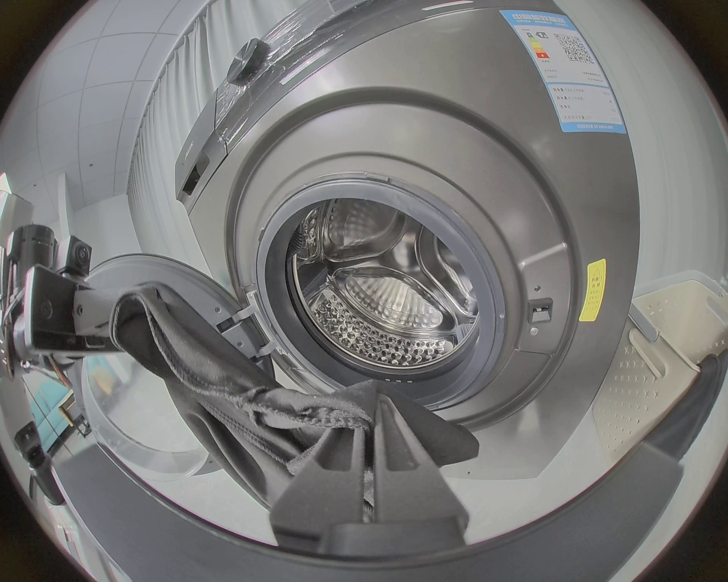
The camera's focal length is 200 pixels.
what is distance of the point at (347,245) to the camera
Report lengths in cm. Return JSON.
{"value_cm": 54.2}

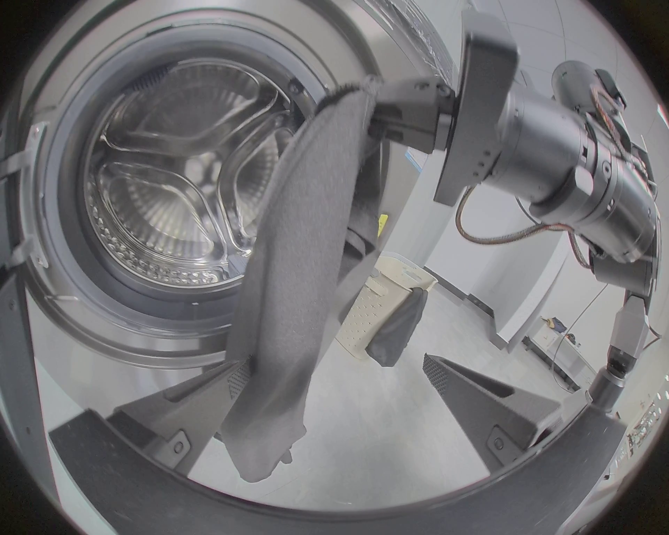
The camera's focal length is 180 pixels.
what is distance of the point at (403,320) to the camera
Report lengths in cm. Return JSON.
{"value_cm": 51.3}

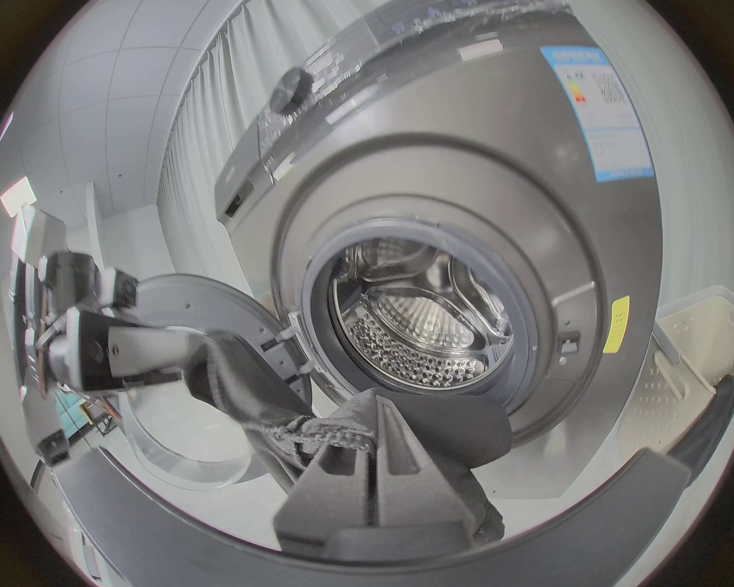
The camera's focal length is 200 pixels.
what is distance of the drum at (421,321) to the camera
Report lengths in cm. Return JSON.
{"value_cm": 56.1}

